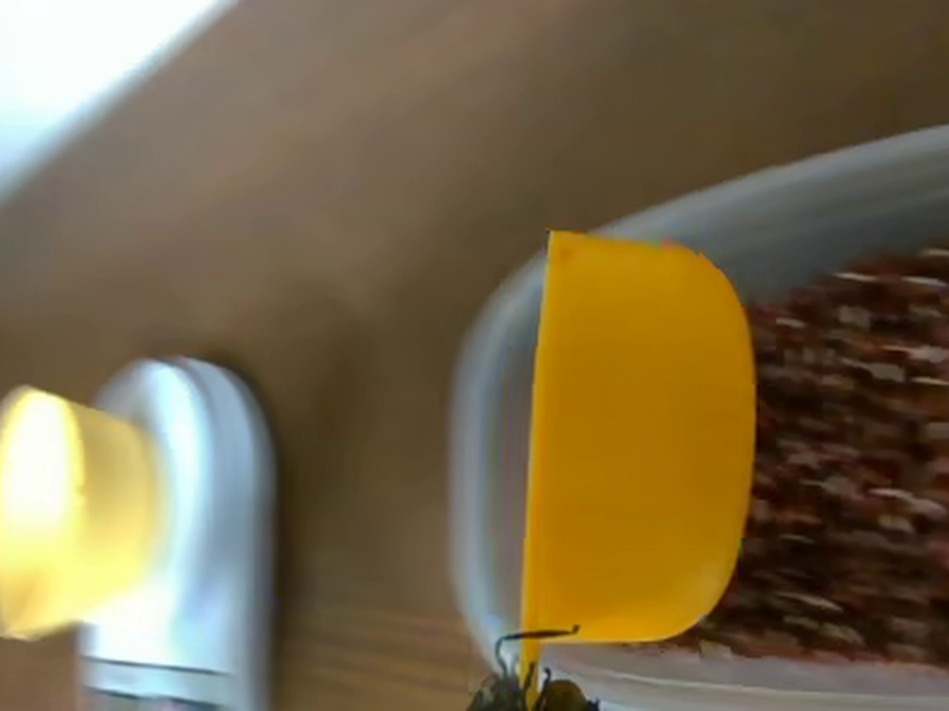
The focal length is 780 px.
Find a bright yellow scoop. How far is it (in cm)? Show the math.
Location: (645, 351)
Edges: (630, 640), (653, 245)
Span in pixels = √((653 − 630)² + (640 − 245)²) = 396 px
Actual span ≈ 6.0 cm
Depth = focal length × actual span / span in pixels = 780 × 6.0 / 396 = 11.8 cm
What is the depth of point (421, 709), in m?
0.312
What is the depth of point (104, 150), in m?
0.620
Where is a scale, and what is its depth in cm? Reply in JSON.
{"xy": [174, 637], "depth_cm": 39.4}
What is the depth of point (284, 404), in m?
0.404
